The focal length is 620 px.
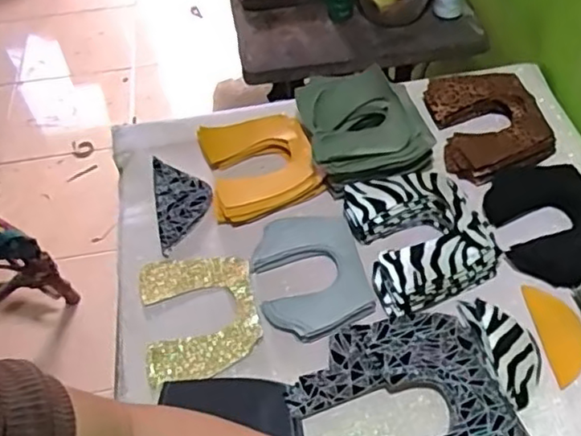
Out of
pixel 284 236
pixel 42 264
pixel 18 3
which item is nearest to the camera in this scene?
pixel 284 236

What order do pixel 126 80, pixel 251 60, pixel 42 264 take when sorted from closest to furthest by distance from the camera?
1. pixel 251 60
2. pixel 42 264
3. pixel 126 80

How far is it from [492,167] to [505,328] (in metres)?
0.22

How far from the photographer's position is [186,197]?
2.542 ft

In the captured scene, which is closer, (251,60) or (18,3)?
(251,60)

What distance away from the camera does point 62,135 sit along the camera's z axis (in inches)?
76.21

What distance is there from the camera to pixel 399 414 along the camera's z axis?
0.60 metres

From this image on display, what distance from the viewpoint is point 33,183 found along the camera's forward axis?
1.82 m

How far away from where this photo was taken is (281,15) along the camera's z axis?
3.347 feet

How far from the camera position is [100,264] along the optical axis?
1596 mm

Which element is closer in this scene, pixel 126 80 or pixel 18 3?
pixel 126 80

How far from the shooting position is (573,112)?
851 millimetres

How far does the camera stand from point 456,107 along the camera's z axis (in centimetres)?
82.0

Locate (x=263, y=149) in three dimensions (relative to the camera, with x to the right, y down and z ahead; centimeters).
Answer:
(-3.4, -9.0, 81.3)

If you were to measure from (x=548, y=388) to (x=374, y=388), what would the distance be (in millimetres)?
167

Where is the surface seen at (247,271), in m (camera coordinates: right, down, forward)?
(-0.048, 0.060, 0.699)

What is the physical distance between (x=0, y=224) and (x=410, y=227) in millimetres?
939

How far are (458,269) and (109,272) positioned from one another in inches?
44.51

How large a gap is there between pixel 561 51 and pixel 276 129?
414 millimetres

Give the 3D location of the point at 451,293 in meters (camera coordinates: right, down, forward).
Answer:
(0.170, 0.079, 0.652)

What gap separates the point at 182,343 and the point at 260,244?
14.2 centimetres

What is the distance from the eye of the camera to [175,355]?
2.109 ft

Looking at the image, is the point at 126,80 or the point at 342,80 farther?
the point at 126,80
